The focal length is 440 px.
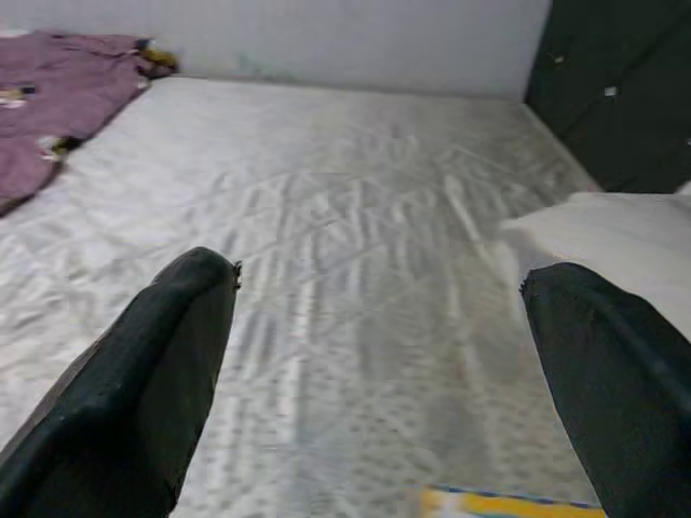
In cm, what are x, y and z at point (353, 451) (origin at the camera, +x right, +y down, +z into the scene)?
(1.0, 20.0, 45.2)

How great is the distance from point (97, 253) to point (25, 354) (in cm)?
19.3

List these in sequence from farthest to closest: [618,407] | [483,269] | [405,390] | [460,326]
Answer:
[483,269] > [460,326] > [405,390] > [618,407]

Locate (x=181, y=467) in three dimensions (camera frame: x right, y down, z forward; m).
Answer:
(-0.028, 0.036, 0.075)

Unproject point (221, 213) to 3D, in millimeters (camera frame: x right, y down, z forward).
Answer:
(-214, -76, 774)

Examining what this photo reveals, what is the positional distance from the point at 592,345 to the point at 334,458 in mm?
418

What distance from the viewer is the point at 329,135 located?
1063 mm

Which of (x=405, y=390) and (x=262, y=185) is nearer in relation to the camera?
(x=405, y=390)

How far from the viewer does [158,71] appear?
4.229 ft

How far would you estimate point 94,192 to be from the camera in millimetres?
807

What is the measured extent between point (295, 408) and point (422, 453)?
14.3 centimetres

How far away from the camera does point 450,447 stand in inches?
18.28

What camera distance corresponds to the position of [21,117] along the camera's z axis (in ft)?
3.241

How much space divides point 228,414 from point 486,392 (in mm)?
297

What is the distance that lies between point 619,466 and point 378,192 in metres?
0.813

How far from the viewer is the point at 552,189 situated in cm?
92.1

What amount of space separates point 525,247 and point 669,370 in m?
0.578

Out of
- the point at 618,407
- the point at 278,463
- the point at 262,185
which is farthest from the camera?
the point at 262,185

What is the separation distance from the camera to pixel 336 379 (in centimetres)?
51.9

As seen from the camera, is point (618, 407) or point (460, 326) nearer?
point (618, 407)

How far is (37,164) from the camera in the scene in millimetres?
838

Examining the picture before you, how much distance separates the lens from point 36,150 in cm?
87.0

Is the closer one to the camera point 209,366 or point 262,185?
point 209,366
